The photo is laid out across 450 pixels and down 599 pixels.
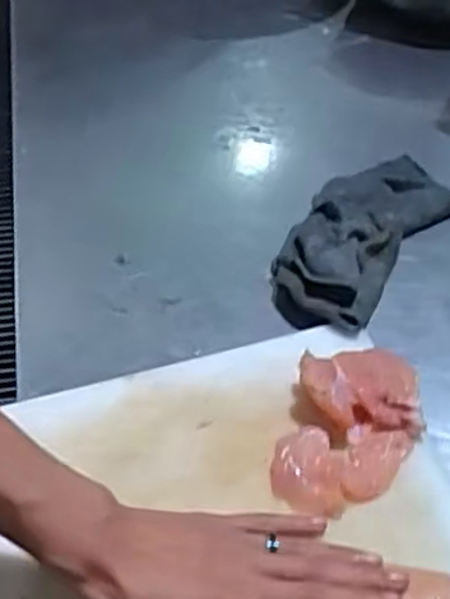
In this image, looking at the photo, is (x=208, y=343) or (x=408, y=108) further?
(x=408, y=108)

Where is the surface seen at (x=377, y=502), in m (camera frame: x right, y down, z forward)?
(0.098, 0.131, 0.502)

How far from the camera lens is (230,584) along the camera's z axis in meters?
0.425

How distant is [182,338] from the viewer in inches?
25.12

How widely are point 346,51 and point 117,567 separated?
2.311 ft

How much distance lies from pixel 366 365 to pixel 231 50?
50.2 centimetres

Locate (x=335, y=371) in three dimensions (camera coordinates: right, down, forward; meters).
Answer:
(0.077, 0.050, 0.548)

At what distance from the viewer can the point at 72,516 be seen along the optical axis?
41.6cm

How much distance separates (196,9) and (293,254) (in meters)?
0.470

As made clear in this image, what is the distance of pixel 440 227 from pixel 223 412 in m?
0.285

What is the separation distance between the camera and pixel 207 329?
637 millimetres

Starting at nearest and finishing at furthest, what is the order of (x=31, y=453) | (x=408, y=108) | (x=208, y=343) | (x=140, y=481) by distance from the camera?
(x=31, y=453)
(x=140, y=481)
(x=208, y=343)
(x=408, y=108)

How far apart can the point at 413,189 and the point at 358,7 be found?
0.381m

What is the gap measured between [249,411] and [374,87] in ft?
1.554

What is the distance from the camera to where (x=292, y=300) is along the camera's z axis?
0.636m

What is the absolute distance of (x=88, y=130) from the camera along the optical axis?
91.3 centimetres

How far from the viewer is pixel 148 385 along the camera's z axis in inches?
22.83

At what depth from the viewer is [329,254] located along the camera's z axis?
2.100 ft

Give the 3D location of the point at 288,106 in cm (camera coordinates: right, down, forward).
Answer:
(7.1, -21.1, 89.9)

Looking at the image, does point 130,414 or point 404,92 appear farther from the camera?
point 404,92

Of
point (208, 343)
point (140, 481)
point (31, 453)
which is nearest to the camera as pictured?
point (31, 453)

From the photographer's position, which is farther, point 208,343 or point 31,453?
point 208,343

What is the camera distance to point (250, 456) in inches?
20.85
